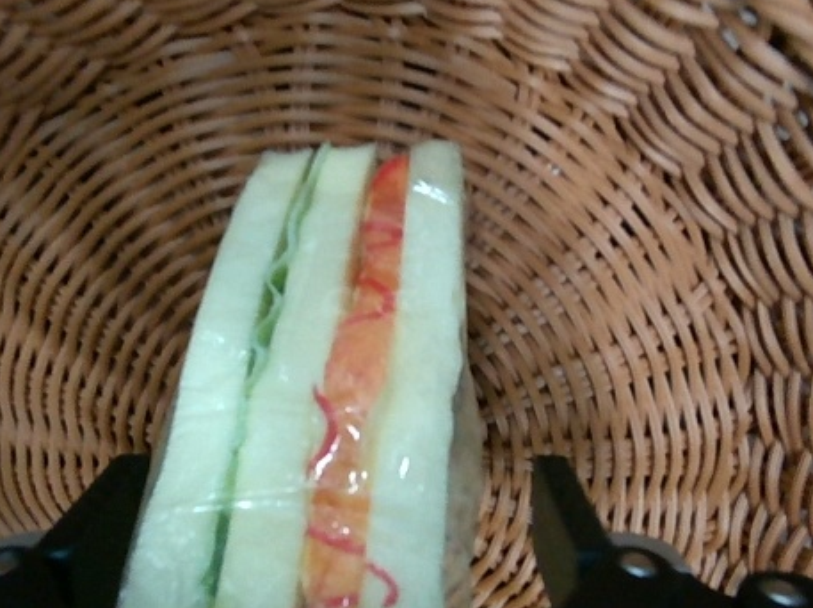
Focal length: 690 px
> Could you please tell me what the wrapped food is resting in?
The wrapped sandwich is resting in a woven wicker basket.
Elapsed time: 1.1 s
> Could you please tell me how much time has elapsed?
The elapsed time is 1.1 s.
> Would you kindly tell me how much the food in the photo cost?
I'm sorry, but the photo doesn't show a price, so I can't tell how much it cost.
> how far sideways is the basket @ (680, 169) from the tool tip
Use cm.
7.7 cm to the right
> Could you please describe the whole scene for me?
A sandwich in clear wrapping, with white bread and layers of green and orange-red filling, sits in a brown woven basket. Dark gripper fingers are visible at the lower left and lower right of the view.
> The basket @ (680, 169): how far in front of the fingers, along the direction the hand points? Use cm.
approximately 0.7 cm
